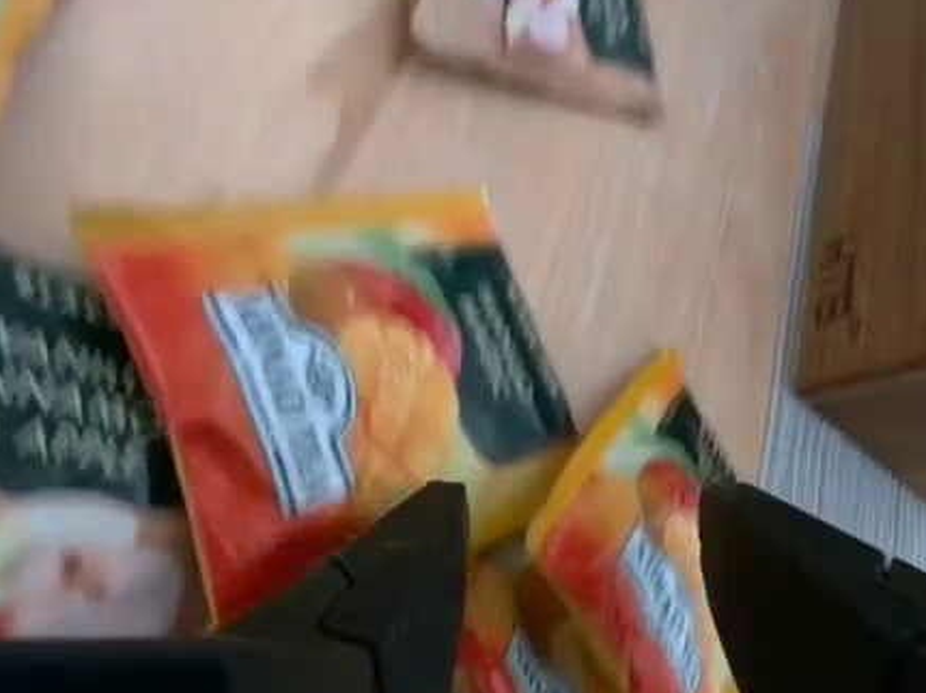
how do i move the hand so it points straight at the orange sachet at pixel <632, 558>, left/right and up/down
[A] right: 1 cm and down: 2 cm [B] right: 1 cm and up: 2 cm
[A]
